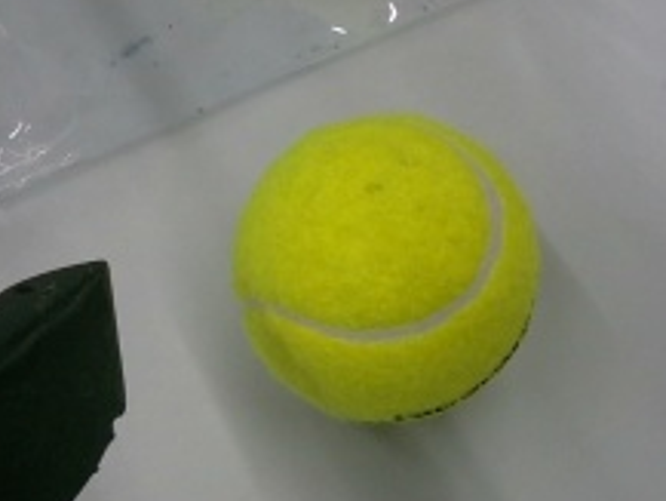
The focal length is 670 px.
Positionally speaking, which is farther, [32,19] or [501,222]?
[32,19]

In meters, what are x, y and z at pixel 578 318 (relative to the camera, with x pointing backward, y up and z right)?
(-0.173, -0.018, 0.066)

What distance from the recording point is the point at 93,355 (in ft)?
0.255

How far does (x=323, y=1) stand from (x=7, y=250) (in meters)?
0.124

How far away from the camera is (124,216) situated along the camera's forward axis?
19.5 centimetres

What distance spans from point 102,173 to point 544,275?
0.130 m

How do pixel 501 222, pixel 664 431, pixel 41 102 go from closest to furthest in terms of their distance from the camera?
pixel 501 222
pixel 664 431
pixel 41 102

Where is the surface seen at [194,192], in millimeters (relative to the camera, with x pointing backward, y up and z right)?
(-196, 17, -39)

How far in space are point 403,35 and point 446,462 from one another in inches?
5.21

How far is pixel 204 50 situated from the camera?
8.54 inches

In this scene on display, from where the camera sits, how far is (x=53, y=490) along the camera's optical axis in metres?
0.071

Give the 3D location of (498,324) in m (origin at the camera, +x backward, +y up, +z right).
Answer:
(-0.123, -0.014, 0.031)

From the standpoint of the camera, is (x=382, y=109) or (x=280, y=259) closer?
(x=280, y=259)

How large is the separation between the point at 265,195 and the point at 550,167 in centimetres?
9.7

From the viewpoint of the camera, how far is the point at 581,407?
16.4 cm

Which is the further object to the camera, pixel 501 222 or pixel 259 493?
pixel 259 493

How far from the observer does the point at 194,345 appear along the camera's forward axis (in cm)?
17.8

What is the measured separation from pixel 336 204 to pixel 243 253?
25 millimetres

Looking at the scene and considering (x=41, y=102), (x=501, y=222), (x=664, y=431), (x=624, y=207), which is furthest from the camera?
(x=41, y=102)

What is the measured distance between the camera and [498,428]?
164mm

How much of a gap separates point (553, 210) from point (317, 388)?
0.309 feet

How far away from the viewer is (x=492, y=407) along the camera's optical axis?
0.545 ft

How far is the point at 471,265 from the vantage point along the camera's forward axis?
117 millimetres
